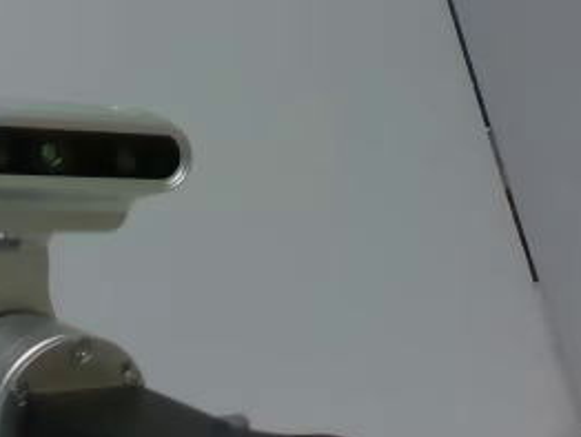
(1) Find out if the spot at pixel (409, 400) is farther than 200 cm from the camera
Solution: No.
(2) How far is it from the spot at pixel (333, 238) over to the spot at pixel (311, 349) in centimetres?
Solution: Roughly 7.7 cm.
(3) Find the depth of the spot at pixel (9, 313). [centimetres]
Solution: Roughly 44.3 cm.
